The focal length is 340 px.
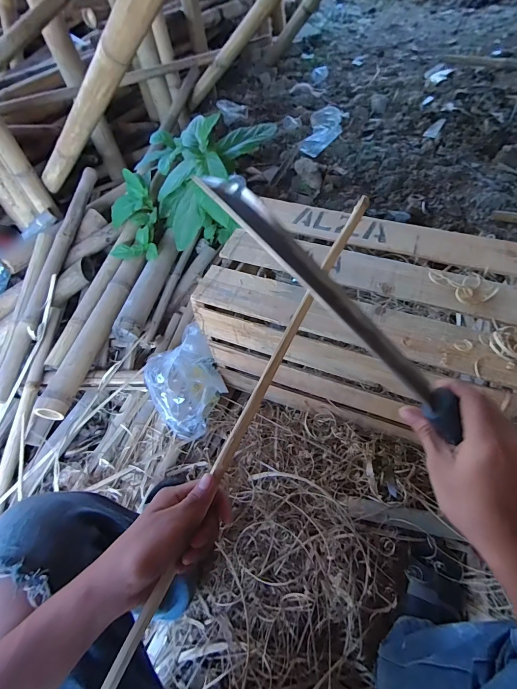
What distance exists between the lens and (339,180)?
56.09 inches

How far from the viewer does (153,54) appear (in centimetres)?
146.5

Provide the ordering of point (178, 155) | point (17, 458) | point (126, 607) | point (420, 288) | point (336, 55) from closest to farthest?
point (126, 607) < point (420, 288) < point (17, 458) < point (178, 155) < point (336, 55)

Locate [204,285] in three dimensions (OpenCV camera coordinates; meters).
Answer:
(-0.108, -0.118, 0.669)

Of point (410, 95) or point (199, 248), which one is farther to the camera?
point (410, 95)

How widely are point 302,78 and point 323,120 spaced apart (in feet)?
1.997

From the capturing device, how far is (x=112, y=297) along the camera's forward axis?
3.369 ft

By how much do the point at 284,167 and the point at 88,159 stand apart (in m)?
0.805

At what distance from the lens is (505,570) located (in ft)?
0.823

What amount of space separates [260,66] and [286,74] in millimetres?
215

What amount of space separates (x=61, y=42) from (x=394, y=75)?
175.0 cm

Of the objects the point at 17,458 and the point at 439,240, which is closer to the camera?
the point at 439,240

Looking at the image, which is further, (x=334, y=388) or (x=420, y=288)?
(x=334, y=388)

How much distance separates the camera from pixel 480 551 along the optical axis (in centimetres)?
26.2

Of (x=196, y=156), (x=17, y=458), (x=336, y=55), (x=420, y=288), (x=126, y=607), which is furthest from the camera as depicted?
(x=336, y=55)

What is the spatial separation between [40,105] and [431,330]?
1.583 metres

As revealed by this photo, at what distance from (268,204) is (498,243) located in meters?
0.486

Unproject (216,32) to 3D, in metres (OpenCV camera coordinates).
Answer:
(-0.237, -1.750, 1.893)

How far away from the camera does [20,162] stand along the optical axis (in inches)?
42.27

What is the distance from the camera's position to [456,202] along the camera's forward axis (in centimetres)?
128.7

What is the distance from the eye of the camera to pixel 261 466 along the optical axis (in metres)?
0.811

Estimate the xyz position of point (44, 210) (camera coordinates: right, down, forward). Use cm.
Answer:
(-75.2, -47.0, 118.9)

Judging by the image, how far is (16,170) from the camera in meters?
1.083
